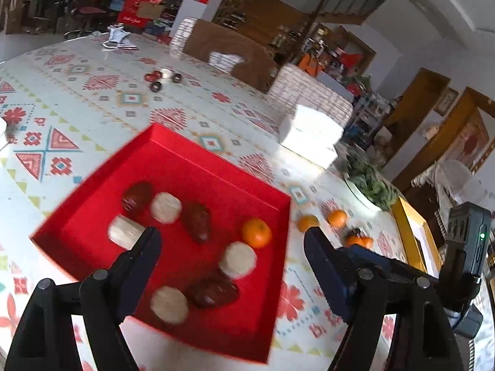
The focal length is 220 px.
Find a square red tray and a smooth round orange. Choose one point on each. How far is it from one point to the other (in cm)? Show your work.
Square red tray: at (100, 215), depth ≈ 19.8 cm
Smooth round orange: at (257, 233), depth ≈ 24.4 cm
Difference in the image plane ≈ 17.1 cm
Depth difference = 24.4 − 19.8 = 4.6 cm
Distance = √(difference in the image plane² + depth difference²) = √(17.1² + 4.6²) = 17.7 cm
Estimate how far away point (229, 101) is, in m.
0.544
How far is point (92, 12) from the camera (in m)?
1.921
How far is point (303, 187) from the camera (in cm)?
41.4
